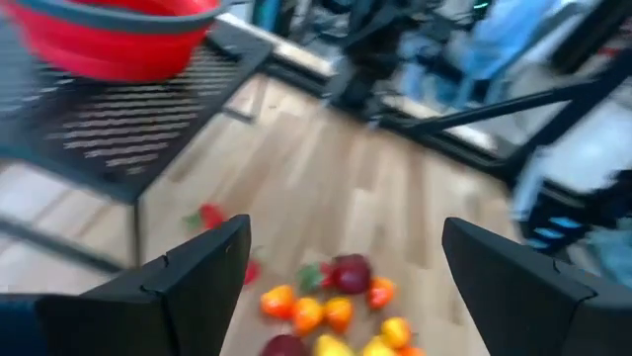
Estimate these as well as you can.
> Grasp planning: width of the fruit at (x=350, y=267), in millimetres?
45 millimetres
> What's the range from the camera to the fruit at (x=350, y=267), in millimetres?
377 millimetres
